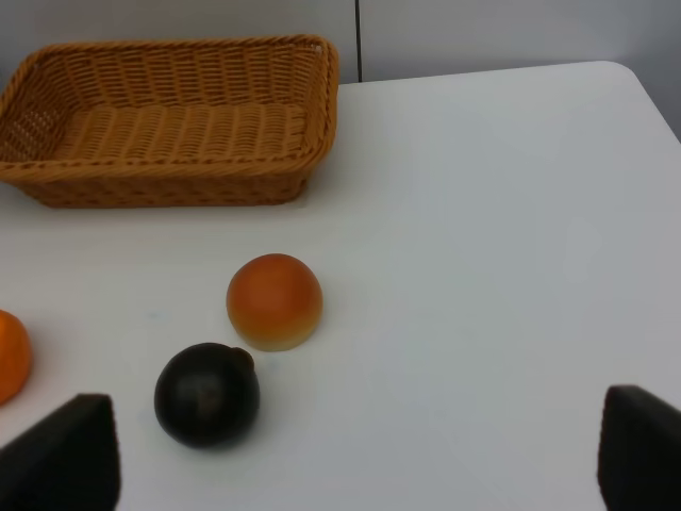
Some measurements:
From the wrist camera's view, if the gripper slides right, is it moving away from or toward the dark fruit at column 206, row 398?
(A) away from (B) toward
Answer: A
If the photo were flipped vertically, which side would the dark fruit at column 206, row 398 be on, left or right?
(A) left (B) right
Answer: A
